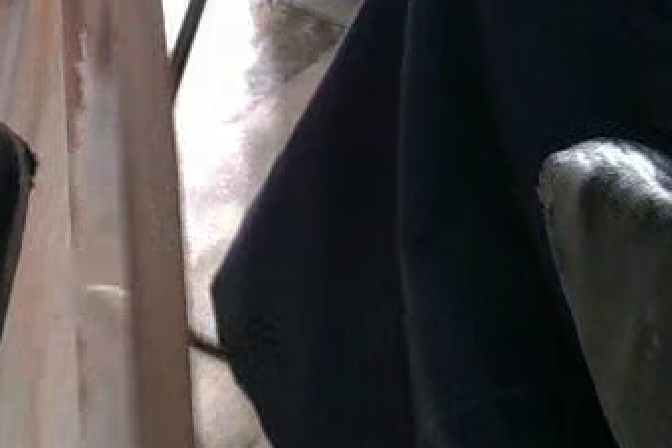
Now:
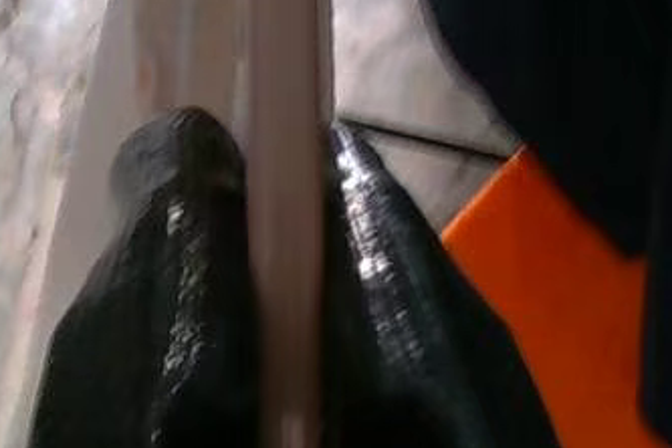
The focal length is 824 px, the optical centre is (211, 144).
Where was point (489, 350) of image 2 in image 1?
on the gripper
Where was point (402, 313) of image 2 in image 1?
on the gripper
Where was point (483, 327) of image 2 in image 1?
on the gripper
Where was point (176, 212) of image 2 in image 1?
on the gripper
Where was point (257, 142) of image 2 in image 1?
moved
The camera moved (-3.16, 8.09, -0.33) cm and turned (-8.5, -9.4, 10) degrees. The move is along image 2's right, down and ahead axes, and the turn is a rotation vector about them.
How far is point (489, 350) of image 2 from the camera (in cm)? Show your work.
Match in image 1: it moves with the camera, so can't triangulate
Estimated depth: about 6.0 cm
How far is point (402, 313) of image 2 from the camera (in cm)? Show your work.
Match in image 1: it moves with the camera, so can't triangulate
Estimated depth: about 6.0 cm
